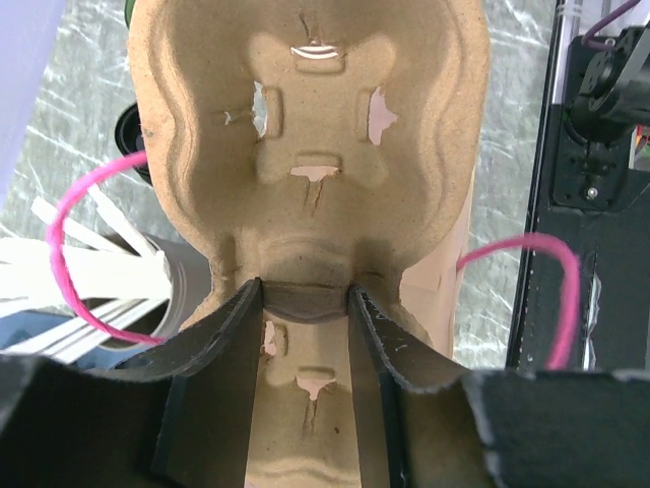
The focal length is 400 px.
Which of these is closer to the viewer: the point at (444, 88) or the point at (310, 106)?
point at (444, 88)
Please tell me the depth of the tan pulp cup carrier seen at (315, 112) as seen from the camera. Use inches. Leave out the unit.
6.2
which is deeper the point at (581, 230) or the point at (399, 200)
point at (581, 230)
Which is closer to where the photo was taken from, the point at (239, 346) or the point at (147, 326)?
point at (239, 346)
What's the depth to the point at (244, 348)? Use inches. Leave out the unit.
4.1
